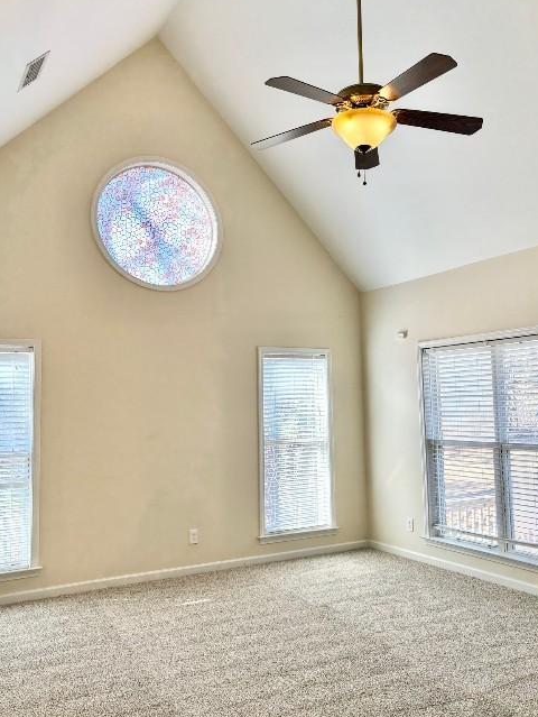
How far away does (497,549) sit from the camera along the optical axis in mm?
4896

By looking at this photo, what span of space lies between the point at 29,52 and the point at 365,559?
4.67 meters

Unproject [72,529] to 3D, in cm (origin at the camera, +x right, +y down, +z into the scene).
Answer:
(-148, 128, 482)

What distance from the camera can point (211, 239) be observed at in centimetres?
563

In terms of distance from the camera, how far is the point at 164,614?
4362 millimetres

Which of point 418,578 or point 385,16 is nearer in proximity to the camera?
point 385,16

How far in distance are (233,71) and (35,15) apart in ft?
8.12

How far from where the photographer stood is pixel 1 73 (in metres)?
3.32

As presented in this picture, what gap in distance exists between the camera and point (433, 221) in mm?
5077

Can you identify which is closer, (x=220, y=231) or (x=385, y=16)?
(x=385, y=16)

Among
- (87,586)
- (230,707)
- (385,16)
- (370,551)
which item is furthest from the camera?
(370,551)

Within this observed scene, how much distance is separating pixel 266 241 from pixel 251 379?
129 cm

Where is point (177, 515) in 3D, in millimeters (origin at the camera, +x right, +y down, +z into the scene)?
(-750, 1287, 5255)

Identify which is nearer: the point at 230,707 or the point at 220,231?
the point at 230,707

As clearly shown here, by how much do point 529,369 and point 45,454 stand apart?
11.9 feet

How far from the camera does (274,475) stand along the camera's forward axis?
226 inches

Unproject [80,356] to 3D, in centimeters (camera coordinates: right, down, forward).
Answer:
(-146, -2, 494)

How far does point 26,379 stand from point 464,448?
3487 millimetres

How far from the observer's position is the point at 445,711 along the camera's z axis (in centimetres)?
293

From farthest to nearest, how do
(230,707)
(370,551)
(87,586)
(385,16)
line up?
(370,551) > (87,586) > (385,16) > (230,707)

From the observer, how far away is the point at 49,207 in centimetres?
492

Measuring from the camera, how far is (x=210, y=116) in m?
5.70

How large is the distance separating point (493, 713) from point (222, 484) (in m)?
2.97
